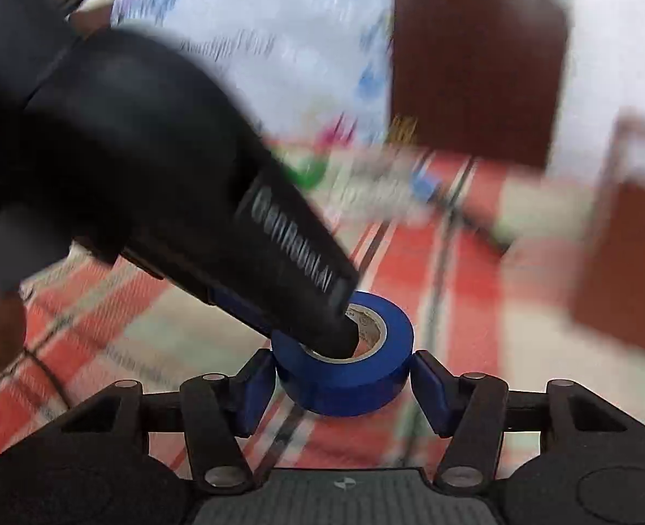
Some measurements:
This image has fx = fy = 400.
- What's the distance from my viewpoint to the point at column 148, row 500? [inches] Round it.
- Approximately 2 in.
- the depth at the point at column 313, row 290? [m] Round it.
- Approximately 0.09 m.
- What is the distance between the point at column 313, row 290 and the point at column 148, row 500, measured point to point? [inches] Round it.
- Approximately 2 in.
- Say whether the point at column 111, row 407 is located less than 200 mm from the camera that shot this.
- Yep.
